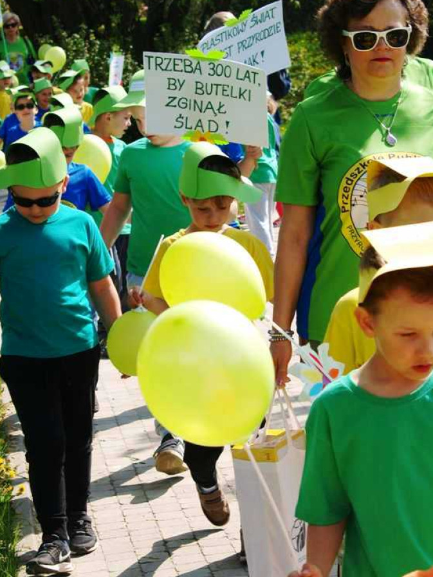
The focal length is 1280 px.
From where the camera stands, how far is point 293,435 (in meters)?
4.31

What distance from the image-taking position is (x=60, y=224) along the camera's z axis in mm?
5617

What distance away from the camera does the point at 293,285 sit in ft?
15.2

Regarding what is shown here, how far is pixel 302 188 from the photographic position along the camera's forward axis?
4516 millimetres

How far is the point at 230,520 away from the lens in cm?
621

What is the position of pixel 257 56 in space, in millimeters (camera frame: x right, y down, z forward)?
(280, -1604, 8833)

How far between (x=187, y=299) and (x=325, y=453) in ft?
2.32

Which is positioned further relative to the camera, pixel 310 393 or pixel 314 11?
pixel 314 11

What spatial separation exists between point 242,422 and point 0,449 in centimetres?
465

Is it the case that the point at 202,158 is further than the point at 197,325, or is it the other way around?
the point at 202,158

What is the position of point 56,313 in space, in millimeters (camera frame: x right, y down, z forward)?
(-702, 110, 5604)

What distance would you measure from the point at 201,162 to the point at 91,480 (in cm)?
234

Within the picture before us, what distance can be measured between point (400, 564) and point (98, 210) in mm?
5199

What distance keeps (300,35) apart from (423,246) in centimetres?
2928

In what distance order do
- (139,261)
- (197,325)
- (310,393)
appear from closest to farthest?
(197,325) → (310,393) → (139,261)

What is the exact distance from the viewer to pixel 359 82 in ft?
14.9

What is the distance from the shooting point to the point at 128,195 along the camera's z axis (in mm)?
7751

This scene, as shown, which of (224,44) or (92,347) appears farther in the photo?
(224,44)

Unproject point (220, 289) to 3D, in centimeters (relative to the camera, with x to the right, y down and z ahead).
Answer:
(1, 0, 356)

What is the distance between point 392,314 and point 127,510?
370cm

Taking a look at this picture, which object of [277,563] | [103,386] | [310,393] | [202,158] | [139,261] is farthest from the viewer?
[103,386]

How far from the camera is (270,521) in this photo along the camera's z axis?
4.50 metres

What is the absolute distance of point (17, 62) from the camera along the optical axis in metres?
23.5
